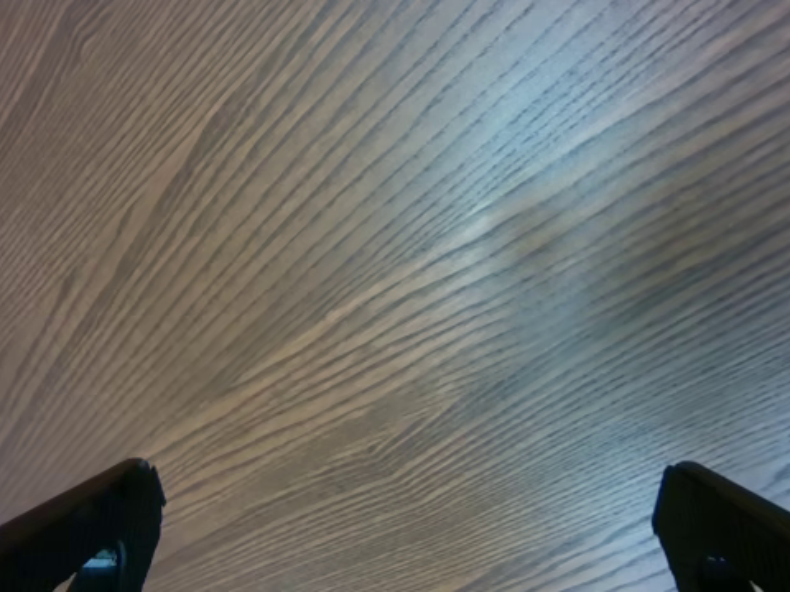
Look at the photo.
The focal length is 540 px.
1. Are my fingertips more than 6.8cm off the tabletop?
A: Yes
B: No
A
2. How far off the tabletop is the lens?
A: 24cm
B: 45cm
A
